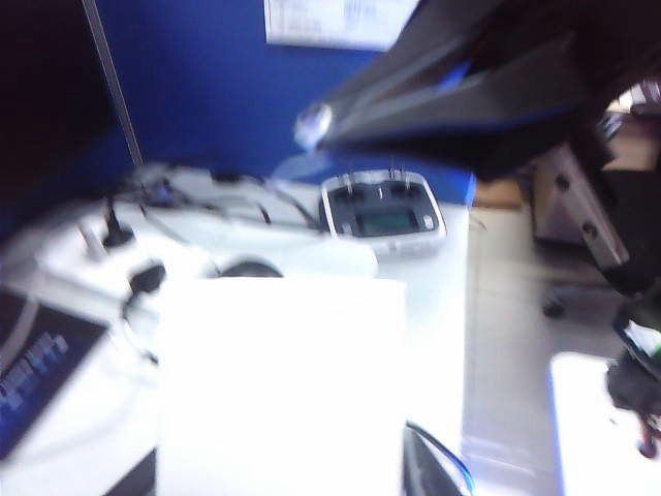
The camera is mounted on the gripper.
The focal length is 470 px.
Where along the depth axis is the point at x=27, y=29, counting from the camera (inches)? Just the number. 16.5
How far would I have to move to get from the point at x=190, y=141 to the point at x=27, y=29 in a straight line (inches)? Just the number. 15.9
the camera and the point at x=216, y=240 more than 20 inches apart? Yes.
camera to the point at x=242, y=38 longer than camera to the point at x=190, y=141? No.
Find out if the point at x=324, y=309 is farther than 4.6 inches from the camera No.
